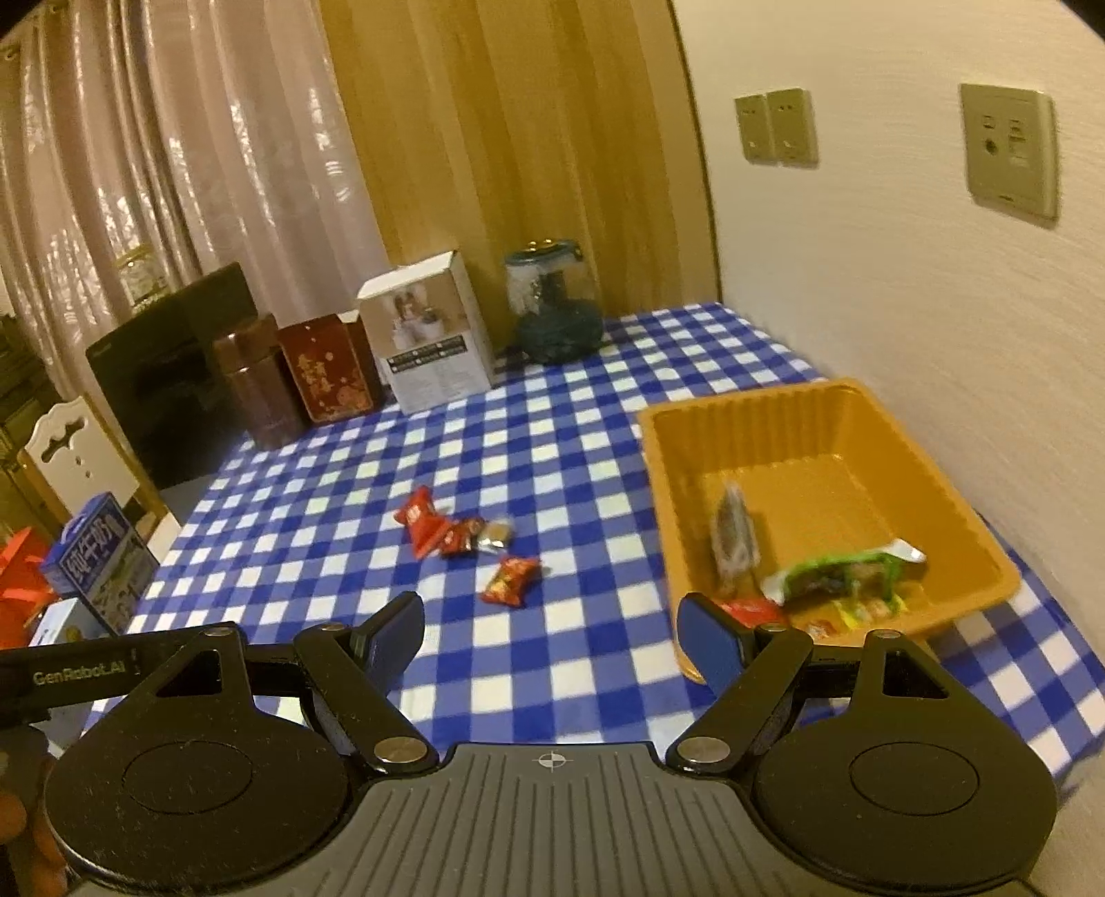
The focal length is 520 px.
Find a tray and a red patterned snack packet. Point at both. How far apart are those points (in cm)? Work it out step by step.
Tray: at (830, 477), depth ≈ 40.6 cm
Red patterned snack packet: at (516, 571), depth ≈ 38.6 cm
Offset in the image plane ≈ 28.0 cm
Depth offset = 40.6 - 38.6 = 2.0 cm
Distance = √(offset in the image plane² + depth offset²) = √(28.0² + 2.0²) = 28.1 cm
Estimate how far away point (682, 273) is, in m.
0.77
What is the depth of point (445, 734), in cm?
29.8
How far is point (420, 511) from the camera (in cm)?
46.1
